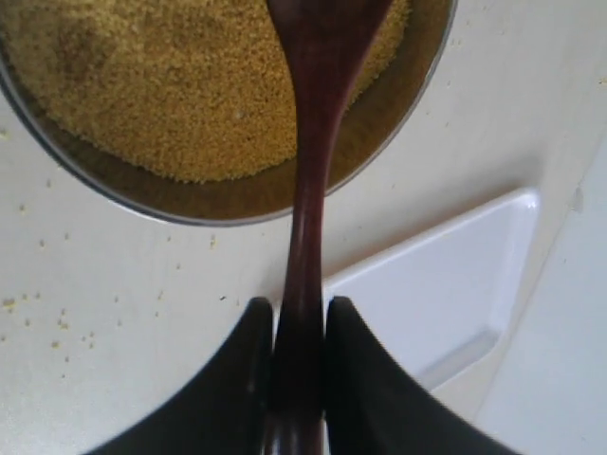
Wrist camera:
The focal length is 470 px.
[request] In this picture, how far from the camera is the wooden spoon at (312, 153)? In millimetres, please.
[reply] 108 mm
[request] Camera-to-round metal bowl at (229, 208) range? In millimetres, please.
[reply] 157 mm
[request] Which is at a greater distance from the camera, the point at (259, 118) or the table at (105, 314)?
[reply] the table at (105, 314)
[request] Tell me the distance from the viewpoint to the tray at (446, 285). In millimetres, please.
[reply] 379 mm
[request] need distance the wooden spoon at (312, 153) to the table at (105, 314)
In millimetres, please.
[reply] 159 mm
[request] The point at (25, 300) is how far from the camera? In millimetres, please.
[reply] 196 mm
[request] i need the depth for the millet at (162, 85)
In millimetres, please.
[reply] 141 mm
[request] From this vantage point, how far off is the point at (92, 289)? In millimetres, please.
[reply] 210 mm
